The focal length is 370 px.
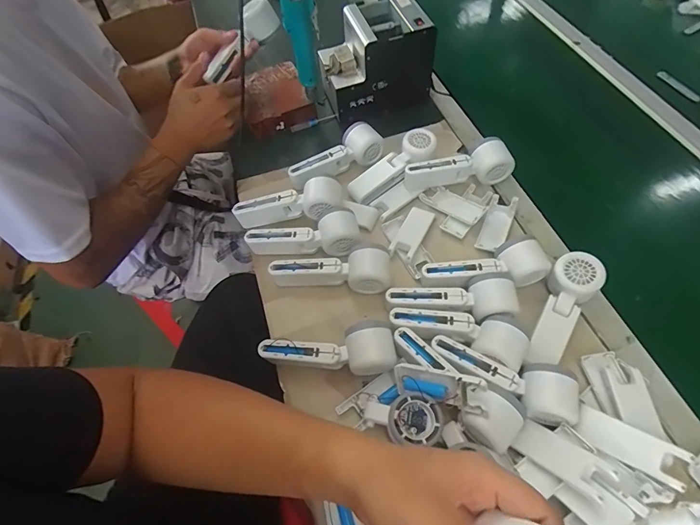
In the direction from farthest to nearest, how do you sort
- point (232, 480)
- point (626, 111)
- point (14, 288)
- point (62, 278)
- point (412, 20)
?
point (14, 288) > point (626, 111) > point (412, 20) > point (62, 278) > point (232, 480)

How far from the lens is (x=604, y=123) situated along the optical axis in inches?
37.00

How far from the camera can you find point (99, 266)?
0.564 m

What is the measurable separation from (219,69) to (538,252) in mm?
585

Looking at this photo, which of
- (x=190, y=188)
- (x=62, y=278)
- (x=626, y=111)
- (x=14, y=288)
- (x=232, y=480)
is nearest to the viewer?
(x=232, y=480)

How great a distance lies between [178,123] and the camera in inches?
23.01

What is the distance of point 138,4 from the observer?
125.2cm

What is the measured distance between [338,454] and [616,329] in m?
0.421

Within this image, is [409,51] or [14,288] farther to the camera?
[14,288]

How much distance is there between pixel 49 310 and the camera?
1451mm

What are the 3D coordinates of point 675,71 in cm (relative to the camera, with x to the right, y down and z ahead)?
(82.0, -48.2, 94.3)

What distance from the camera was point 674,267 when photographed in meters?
0.622

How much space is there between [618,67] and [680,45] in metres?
0.318

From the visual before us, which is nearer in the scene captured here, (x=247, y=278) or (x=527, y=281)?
(x=527, y=281)

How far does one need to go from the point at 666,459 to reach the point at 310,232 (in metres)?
0.477

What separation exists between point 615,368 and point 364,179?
426 mm

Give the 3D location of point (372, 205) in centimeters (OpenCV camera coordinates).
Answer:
(3.7, -9.3, 61.3)

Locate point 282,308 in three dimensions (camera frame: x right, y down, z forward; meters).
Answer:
(-0.097, 0.066, 0.536)

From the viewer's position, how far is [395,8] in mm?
643

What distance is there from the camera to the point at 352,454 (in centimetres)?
26.3

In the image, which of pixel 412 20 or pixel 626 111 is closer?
pixel 412 20

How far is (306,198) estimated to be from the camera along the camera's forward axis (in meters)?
0.567

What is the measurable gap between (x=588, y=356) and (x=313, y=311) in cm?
35.4
